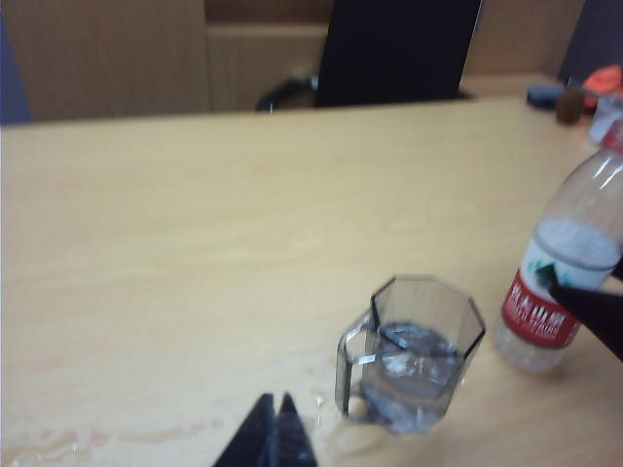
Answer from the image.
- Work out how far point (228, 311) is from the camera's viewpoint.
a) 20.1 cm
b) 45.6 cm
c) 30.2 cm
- b
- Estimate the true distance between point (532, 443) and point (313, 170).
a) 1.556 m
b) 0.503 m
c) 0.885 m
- b
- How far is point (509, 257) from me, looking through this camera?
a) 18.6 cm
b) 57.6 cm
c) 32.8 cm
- b
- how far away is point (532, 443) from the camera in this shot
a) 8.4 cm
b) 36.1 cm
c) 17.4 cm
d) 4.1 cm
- b
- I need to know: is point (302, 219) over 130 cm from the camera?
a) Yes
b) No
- b
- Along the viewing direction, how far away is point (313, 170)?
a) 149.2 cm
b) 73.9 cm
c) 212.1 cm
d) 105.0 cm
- b
